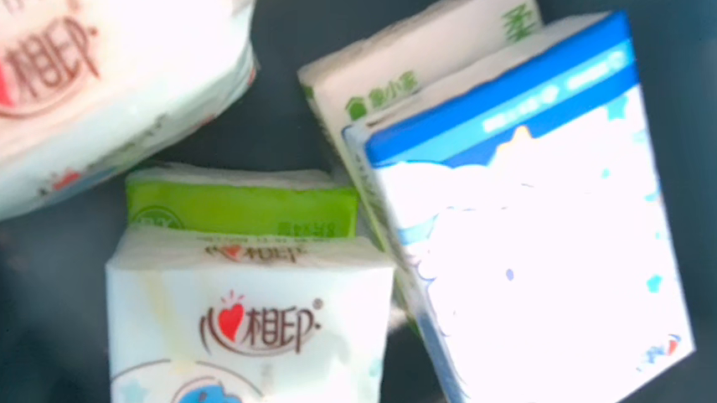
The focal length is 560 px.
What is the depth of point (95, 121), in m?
0.074
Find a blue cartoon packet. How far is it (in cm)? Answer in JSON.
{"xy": [243, 321], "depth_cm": 10.8}
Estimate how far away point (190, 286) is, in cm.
10.4
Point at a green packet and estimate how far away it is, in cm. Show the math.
Location: (299, 205)
Opposite edges: (127, 196), (357, 206)
Size in the image = √((357 - 127)² + (206 - 196)²) = 230 px
True size ≈ 5.1 cm
Distance from the camera = focal length · true size / size in the image = 560 · 5.1 / 230 = 12.4 cm
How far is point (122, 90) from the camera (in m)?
0.074
